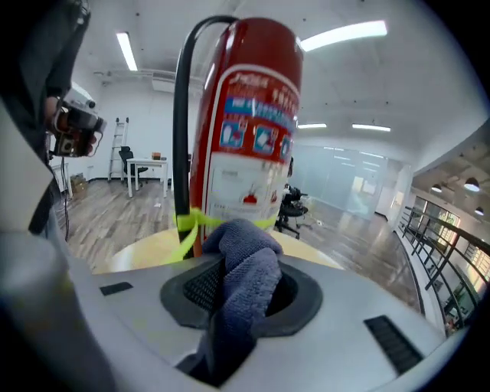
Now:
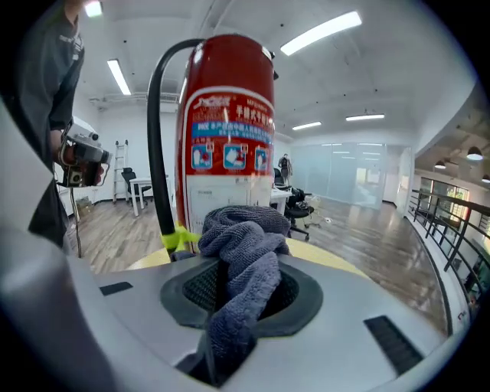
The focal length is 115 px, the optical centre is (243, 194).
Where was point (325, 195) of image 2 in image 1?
[319, 198]
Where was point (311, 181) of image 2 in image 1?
[308, 181]
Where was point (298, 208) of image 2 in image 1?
[292, 207]
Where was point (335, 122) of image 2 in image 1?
[341, 127]
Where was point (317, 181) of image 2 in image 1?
[314, 183]
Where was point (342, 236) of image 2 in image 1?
[331, 240]
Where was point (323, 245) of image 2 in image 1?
[313, 247]
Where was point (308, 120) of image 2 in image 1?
[314, 120]
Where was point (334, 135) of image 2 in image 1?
[337, 140]
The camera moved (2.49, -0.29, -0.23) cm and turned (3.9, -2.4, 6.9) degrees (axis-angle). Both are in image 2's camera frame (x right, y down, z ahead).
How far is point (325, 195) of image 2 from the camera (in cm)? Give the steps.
Match in image 1: (319, 198)
Lens distortion: too large to triangulate
Depth ≈ 444.4 cm
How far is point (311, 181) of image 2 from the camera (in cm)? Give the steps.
Match in image 1: (308, 181)
Lens distortion: too large to triangulate
Depth ≈ 494.5 cm
